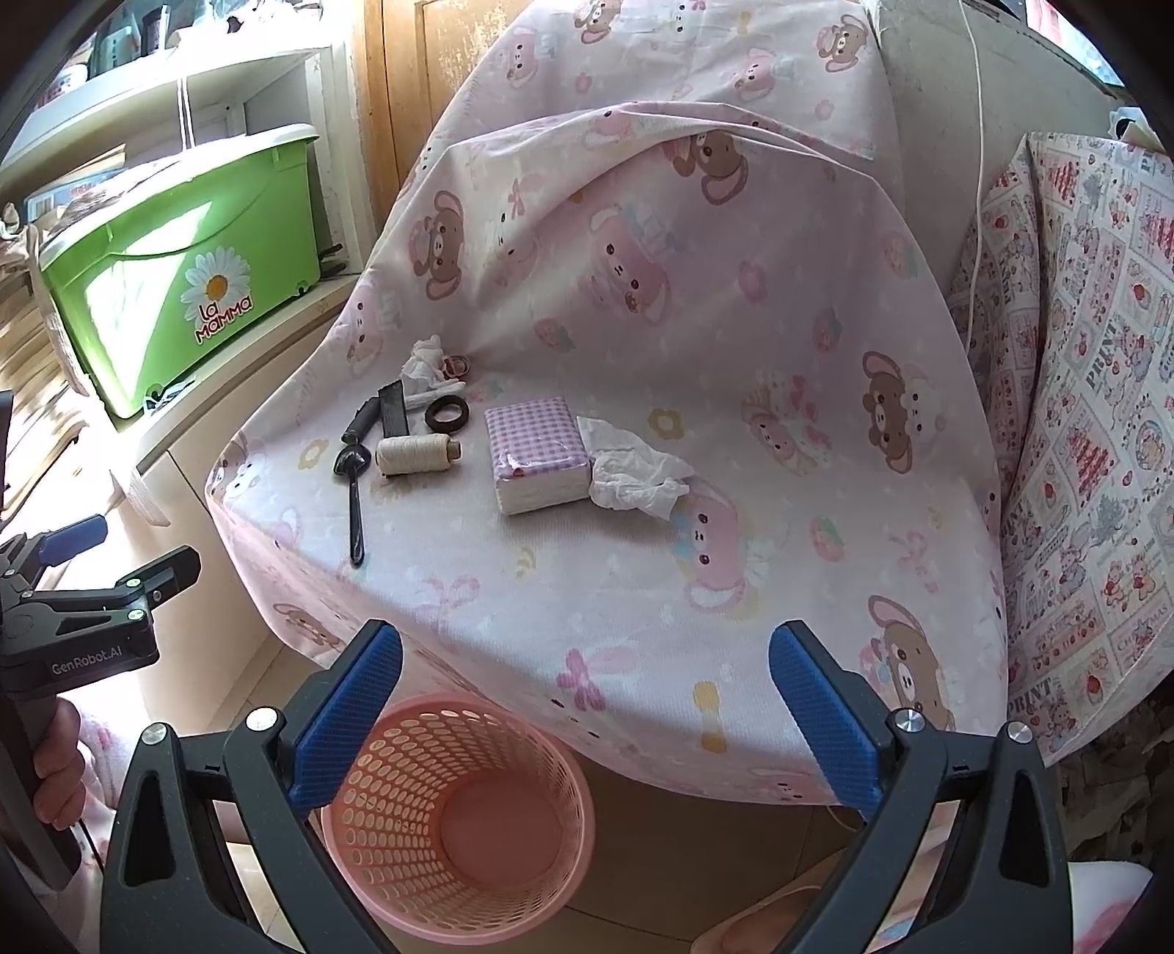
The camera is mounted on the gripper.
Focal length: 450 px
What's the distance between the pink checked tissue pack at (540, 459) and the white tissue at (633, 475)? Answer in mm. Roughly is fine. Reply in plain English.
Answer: The direct distance between the pink checked tissue pack at (540, 459) and the white tissue at (633, 475) works out to 52 mm.
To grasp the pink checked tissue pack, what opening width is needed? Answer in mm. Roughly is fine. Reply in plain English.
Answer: The real width of the pink checked tissue pack is roughly 50 mm.
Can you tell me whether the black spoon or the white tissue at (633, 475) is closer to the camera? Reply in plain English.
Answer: Looking at the black spoon and the white tissue at (633, 475), what sits nearer the lens is the white tissue.
